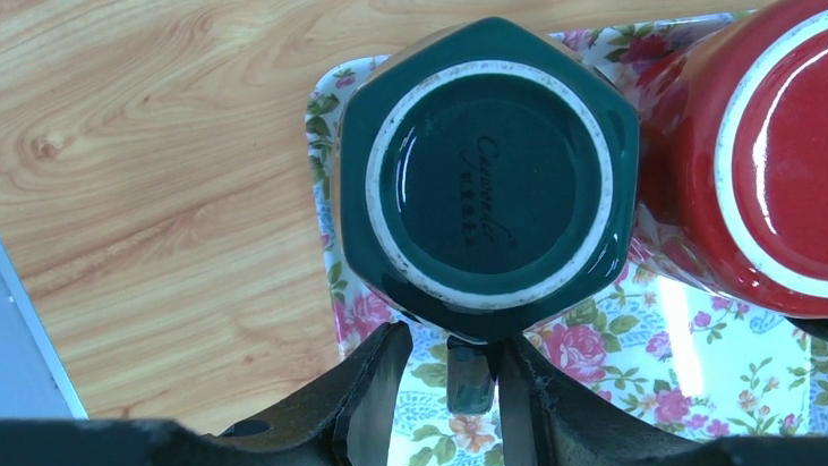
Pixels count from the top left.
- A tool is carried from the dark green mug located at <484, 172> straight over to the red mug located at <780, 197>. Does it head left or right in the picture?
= right
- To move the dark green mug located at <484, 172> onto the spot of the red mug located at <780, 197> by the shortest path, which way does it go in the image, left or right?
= right
